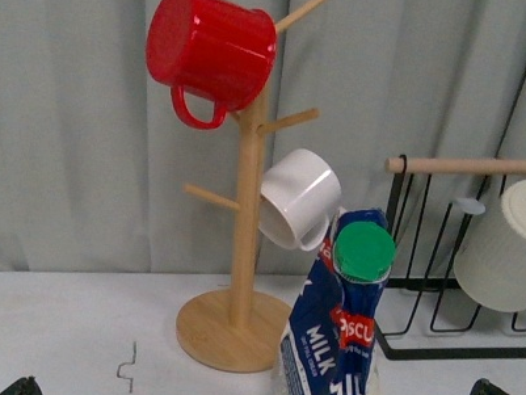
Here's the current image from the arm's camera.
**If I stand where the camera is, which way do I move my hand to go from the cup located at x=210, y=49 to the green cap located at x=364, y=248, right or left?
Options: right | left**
right

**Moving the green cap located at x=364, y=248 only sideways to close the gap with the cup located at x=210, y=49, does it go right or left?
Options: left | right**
left

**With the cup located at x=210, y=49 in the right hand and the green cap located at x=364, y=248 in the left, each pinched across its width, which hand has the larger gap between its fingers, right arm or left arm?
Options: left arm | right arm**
right arm

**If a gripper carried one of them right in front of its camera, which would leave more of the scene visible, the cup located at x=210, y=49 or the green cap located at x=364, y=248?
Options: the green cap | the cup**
the green cap

